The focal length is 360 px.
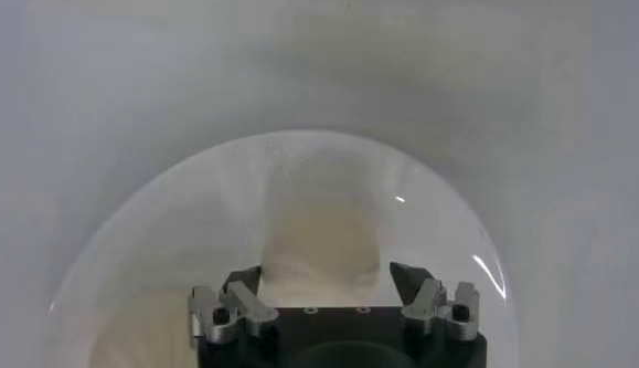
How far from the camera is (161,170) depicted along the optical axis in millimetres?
229

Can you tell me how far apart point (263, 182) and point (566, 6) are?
29.1 centimetres

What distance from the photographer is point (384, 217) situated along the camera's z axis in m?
0.25

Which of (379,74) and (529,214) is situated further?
(529,214)

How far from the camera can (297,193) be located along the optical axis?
236 mm

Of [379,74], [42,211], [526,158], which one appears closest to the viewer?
[42,211]

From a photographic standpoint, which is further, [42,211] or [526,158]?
[526,158]

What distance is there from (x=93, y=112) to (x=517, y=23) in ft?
1.04

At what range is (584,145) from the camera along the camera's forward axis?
31.0 cm

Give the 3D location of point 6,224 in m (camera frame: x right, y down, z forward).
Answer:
(-0.185, 0.024, 0.208)

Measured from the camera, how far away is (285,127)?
0.817ft

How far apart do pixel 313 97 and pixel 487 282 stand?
18.2cm

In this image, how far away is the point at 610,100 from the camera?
1.036 ft

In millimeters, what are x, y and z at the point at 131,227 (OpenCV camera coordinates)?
(-107, 25, 203)

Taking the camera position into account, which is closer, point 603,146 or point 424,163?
point 424,163

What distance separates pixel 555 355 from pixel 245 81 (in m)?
0.33

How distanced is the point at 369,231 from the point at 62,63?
220 mm

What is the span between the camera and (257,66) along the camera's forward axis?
24.4 cm

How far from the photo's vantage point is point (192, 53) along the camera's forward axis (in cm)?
23.4

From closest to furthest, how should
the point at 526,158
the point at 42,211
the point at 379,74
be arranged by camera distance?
1. the point at 42,211
2. the point at 379,74
3. the point at 526,158

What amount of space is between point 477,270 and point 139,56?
0.27 m

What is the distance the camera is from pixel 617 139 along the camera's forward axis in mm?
318

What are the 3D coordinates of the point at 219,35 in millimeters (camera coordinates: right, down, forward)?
(-66, -97, 238)
